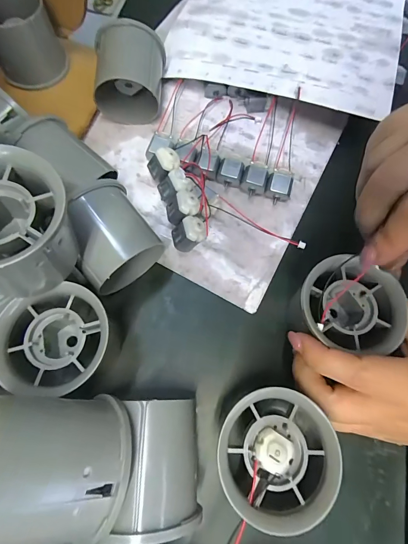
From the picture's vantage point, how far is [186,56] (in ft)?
0.855

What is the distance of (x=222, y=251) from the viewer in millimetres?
232

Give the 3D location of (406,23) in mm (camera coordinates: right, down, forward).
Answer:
(200, -246, 284)

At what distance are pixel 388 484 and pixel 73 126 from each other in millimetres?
362

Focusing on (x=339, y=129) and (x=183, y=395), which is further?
(x=339, y=129)

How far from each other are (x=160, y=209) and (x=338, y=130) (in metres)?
0.173

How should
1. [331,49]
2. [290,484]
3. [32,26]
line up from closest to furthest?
[290,484] → [32,26] → [331,49]

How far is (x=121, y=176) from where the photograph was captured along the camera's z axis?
0.244 metres

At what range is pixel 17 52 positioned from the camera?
0.229 meters

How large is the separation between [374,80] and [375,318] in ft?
0.673

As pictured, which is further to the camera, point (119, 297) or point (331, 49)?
point (331, 49)

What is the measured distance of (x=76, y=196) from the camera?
0.181 meters

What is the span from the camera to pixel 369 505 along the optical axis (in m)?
0.194

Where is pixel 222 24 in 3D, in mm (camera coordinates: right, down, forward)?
(17, -229, 269)

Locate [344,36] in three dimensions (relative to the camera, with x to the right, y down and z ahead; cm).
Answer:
(12.8, -21.4, 26.2)

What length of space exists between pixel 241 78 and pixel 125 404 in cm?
25.4

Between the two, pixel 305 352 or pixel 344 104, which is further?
pixel 344 104

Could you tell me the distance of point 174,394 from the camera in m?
0.214

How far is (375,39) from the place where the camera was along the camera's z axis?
260mm

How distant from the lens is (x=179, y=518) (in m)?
0.150

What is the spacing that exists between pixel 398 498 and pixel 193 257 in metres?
0.191

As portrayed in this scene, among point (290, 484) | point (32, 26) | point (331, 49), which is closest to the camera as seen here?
point (290, 484)

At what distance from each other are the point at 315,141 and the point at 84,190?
19.7 centimetres
